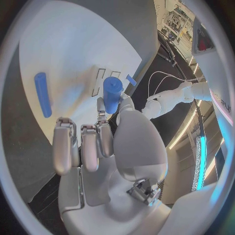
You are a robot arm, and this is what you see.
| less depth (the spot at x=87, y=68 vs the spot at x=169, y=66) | The spot at x=87, y=68 |
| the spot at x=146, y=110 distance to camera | 34.7 cm |
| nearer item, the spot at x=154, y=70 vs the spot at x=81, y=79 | The spot at x=81, y=79 |
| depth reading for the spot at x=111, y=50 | 11.2 cm |
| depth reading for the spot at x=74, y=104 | 12.8 cm |
